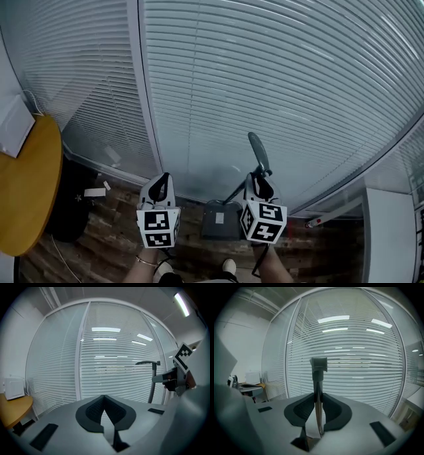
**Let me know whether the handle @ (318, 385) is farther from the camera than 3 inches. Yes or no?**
yes

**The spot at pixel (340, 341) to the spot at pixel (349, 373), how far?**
6.9 inches

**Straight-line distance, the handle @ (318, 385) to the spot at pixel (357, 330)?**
13.9 inches

